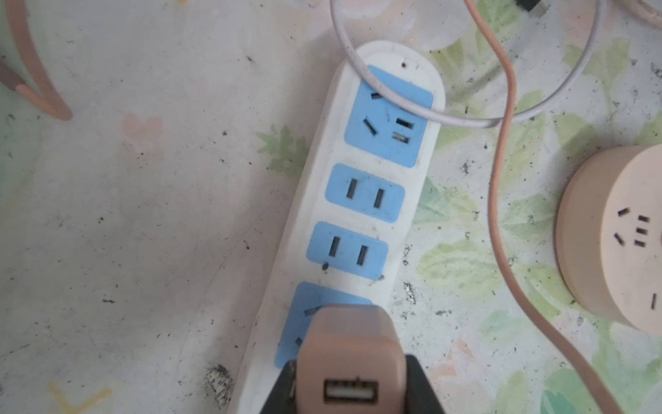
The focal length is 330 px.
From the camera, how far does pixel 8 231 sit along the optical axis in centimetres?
14.7

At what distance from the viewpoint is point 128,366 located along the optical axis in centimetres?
15.7

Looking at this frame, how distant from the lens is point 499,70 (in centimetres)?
18.3

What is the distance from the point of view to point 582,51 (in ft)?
0.579

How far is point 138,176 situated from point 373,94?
4.30 inches

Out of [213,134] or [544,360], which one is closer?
[213,134]

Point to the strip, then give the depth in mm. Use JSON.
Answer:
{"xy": [365, 206], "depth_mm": 143}

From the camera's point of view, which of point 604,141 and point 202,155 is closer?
point 202,155

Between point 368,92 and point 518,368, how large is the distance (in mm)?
172

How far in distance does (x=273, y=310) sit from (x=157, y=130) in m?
0.091

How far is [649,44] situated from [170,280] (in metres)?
0.312

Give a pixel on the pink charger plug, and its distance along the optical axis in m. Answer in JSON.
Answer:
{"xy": [345, 339], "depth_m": 0.079}

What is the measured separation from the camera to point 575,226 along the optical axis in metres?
0.179

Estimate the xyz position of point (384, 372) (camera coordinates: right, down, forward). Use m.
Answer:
(0.012, 0.035, 0.077)

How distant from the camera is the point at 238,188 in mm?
161

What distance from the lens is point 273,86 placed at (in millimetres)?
162

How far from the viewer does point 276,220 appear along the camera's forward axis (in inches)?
6.49

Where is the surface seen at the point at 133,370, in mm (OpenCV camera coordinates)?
(-87, 67, 158)

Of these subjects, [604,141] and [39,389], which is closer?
[39,389]
